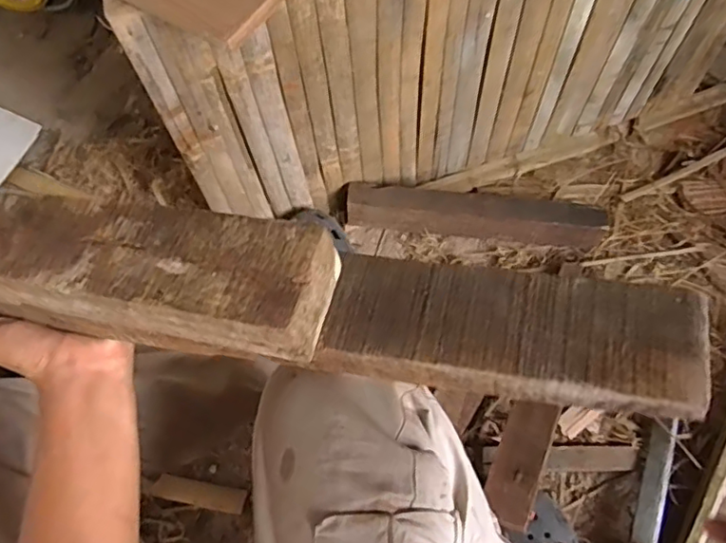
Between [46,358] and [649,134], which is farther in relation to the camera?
[649,134]

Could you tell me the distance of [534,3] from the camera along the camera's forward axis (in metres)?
0.649

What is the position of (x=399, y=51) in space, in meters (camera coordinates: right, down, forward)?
(0.041, -0.246, 0.654)

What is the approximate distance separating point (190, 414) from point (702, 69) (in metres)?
0.855

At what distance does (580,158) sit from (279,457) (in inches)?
28.75

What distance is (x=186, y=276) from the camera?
28.6 cm

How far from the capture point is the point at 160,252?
0.298 metres

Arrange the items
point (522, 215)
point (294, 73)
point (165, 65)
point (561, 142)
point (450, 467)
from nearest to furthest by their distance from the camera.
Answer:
point (450, 467), point (165, 65), point (294, 73), point (522, 215), point (561, 142)

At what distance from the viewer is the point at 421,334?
0.286 meters

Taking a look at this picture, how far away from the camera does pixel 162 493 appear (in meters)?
0.750

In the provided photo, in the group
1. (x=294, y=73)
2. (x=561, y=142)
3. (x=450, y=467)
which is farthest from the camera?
(x=561, y=142)

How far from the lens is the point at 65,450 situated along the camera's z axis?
1.165 ft

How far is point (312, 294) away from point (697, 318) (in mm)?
174

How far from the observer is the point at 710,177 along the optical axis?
90.8cm

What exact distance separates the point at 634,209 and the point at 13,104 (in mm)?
1046

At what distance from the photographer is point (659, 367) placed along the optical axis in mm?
253

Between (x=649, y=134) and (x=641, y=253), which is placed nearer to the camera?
(x=641, y=253)

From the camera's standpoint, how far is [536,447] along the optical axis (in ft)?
2.262

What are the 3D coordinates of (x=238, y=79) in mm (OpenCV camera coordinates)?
(-130, -202, 615)

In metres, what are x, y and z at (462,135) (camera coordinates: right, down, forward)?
(0.141, -0.193, 0.830)

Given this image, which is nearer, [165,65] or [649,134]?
[165,65]

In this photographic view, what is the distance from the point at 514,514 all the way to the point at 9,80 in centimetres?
109.1

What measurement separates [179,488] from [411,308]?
1.950ft
